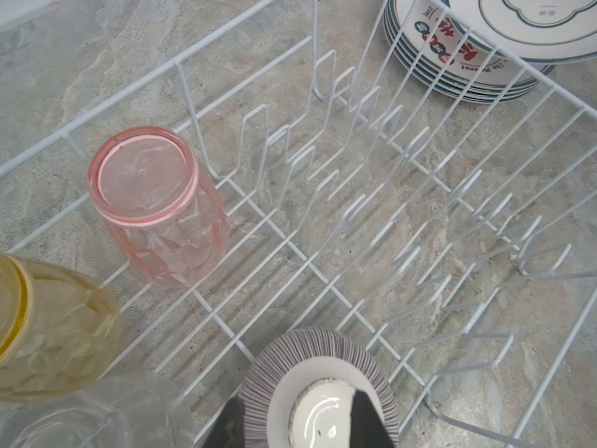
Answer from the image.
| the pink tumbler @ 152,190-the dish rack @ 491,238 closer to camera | the pink tumbler |
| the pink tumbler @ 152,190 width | 65 mm |
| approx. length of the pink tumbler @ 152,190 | 110 mm |
